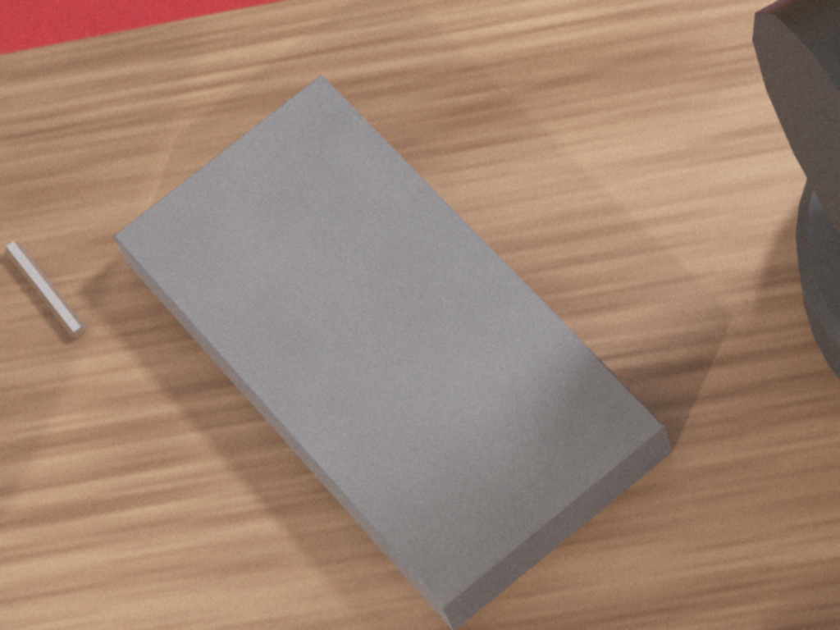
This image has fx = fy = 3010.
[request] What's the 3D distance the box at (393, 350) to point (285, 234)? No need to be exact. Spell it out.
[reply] six centimetres
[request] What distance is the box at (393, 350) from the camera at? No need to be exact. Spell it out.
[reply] ninety-eight centimetres
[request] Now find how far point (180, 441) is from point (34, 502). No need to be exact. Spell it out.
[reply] five centimetres
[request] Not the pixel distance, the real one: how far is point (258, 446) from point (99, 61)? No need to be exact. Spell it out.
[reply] seventeen centimetres
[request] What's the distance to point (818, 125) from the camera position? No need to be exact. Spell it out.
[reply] eighty-seven centimetres
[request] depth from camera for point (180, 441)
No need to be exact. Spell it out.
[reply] one hundred one centimetres
